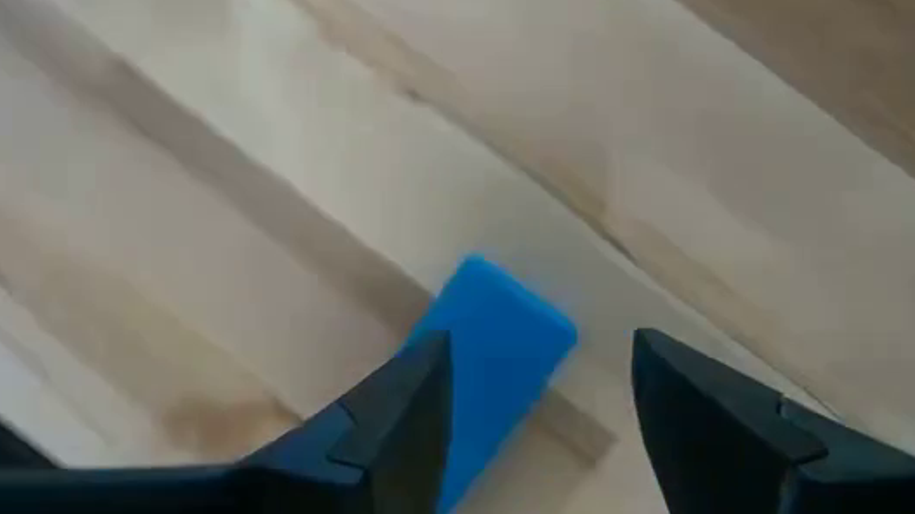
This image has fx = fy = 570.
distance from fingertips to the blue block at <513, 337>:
14 mm
